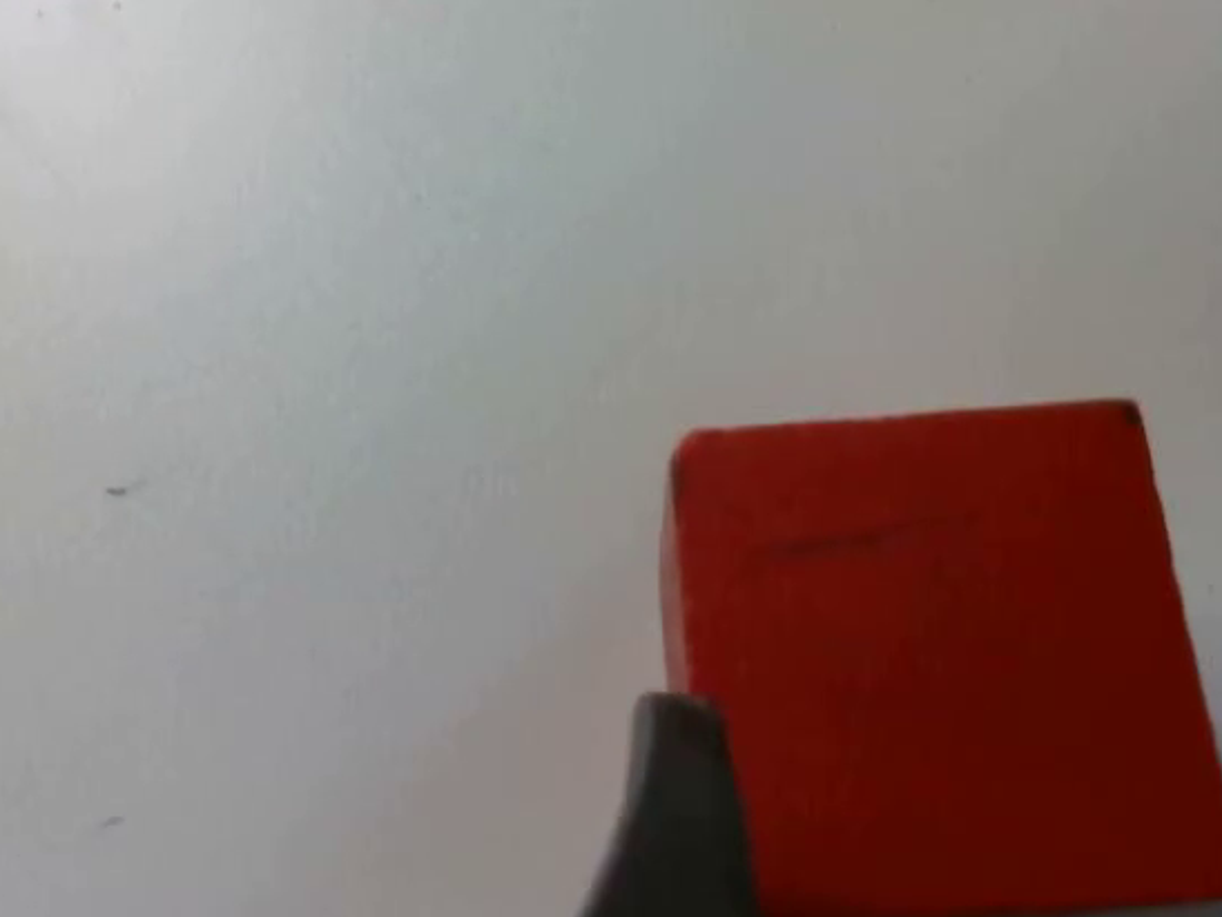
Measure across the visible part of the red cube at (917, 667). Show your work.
Actual size: about 4.6 cm
Opposite edges: (685, 687), (1192, 644)
Size in the image = sqrt((1192 - 685)^2 + (687 - 644)^2) = 509 px
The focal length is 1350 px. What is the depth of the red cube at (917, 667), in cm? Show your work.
Depth = focal length * actual size / size in the image = 1350 * 4.6 / 509 = 12.2 cm
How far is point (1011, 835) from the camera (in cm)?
12.1
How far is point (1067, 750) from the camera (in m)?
0.123
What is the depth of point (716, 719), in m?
0.110
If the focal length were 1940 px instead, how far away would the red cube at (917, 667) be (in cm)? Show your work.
Depth = focal length * actual size / size in the image = 1940 * 4.6 / 509 = 17.5 cm
